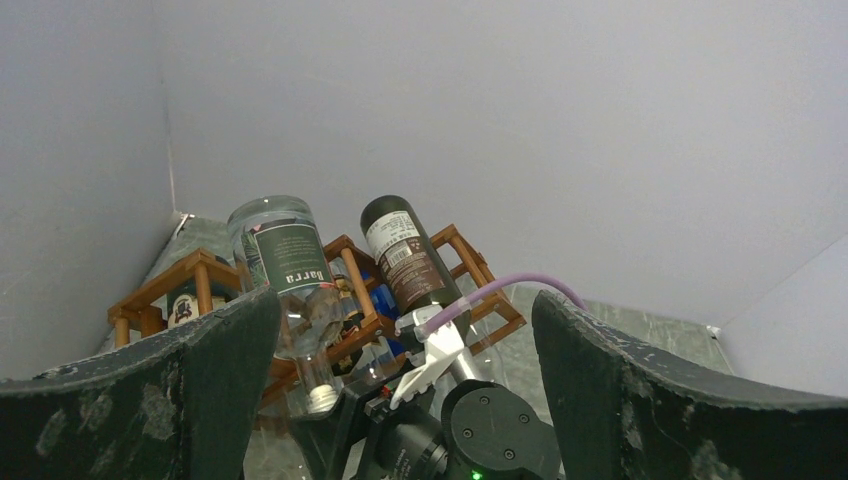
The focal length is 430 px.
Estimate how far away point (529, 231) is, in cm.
80.5
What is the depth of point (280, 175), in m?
0.732
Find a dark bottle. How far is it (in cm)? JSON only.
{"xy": [416, 274], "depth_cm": 48.3}
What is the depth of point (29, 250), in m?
0.422
